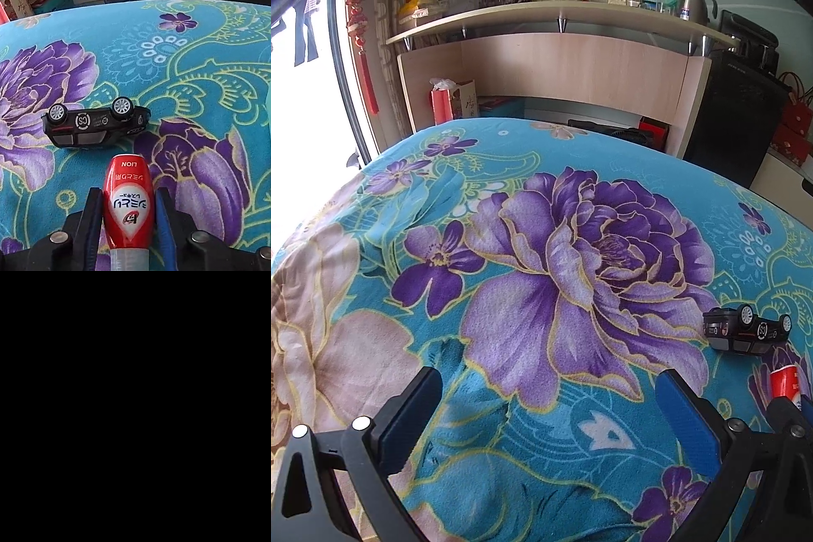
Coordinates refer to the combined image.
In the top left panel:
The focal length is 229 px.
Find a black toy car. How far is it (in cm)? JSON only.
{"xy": [95, 125], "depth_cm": 14.0}
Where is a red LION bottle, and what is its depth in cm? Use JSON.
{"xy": [129, 207], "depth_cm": 10.3}
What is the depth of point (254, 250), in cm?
10.0
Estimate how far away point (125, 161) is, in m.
0.123
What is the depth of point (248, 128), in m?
0.146
